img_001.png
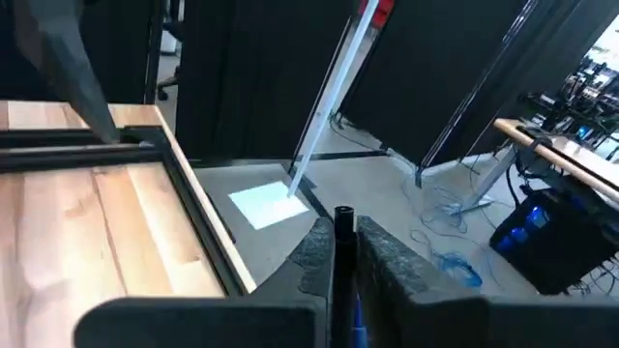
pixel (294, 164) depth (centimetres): 195
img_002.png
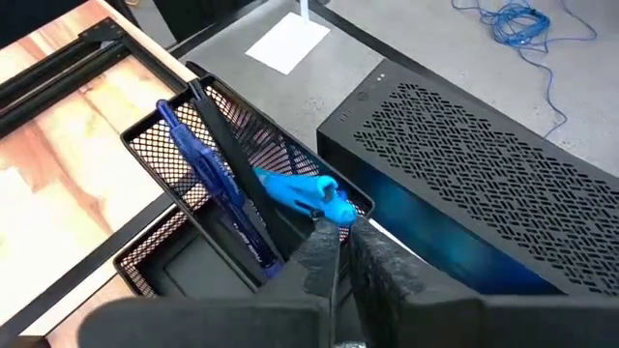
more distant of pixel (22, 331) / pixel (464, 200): pixel (464, 200)
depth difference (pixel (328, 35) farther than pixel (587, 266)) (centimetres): 107
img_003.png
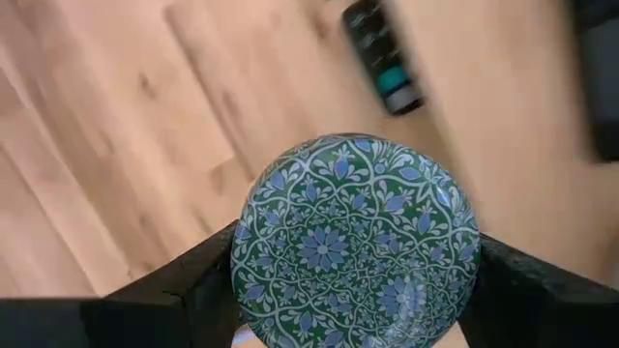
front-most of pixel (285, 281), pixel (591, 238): pixel (285, 281)
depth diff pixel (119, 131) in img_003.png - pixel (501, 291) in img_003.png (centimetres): 27
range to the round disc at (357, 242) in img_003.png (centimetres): 8
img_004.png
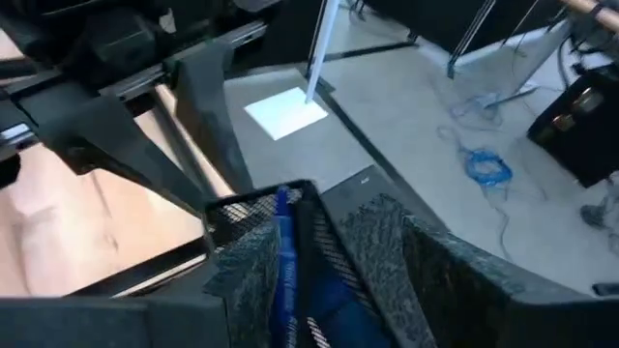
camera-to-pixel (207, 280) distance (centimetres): 6
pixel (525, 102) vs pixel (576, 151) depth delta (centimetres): 44
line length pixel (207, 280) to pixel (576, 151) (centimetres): 228
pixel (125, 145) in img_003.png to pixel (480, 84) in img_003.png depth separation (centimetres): 16
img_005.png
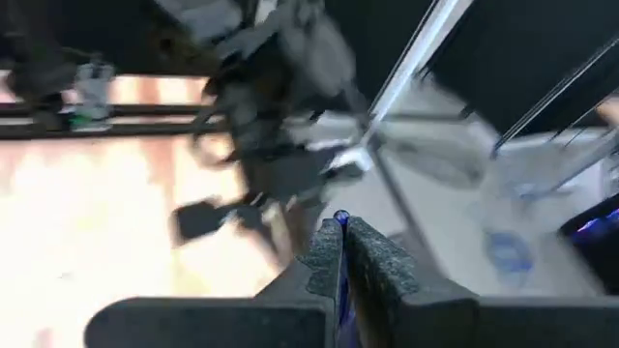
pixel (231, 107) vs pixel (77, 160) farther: pixel (77, 160)
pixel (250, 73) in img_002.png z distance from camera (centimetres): 146
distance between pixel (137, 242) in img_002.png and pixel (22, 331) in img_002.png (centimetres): 7
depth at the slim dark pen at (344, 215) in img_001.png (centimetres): 10
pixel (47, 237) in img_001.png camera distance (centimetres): 36
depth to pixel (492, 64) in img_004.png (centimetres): 245
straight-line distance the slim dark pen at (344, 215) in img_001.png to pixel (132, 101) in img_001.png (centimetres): 141
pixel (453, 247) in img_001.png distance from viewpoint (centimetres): 188
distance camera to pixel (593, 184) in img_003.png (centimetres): 19
